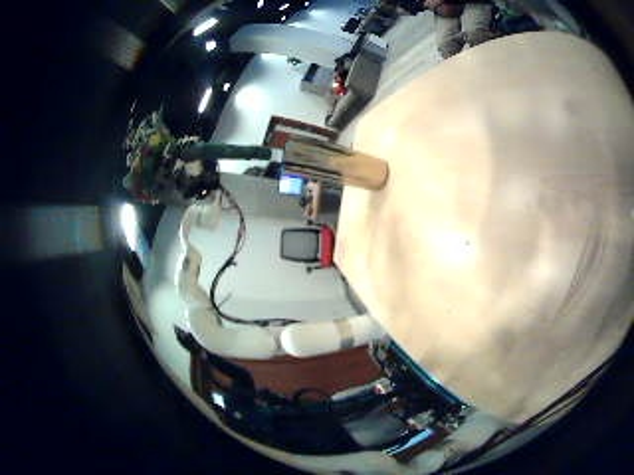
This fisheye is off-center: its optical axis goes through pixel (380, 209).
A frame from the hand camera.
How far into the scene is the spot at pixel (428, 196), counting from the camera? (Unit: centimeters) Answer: 29.8 centimeters
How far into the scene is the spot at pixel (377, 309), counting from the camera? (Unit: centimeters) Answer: 38.8 centimeters
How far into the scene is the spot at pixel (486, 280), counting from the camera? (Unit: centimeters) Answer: 18.0 centimeters
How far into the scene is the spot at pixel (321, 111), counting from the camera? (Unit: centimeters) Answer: 363.4 centimeters
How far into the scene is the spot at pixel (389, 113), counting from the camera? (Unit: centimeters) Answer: 47.0 centimeters
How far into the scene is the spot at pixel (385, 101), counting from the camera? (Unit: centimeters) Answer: 50.9 centimeters
